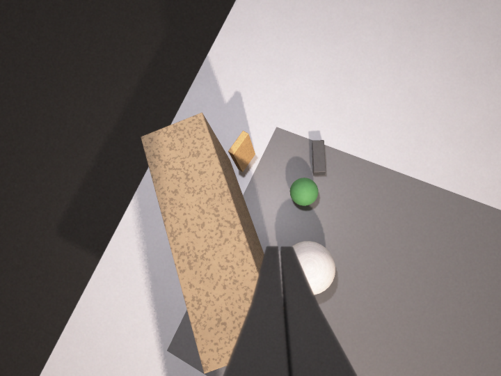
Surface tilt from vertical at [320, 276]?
60°
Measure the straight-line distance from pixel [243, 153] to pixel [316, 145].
11.2 cm
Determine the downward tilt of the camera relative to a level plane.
73°
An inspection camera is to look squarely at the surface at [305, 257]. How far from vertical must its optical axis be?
23°
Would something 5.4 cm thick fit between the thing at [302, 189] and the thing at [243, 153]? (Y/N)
Y
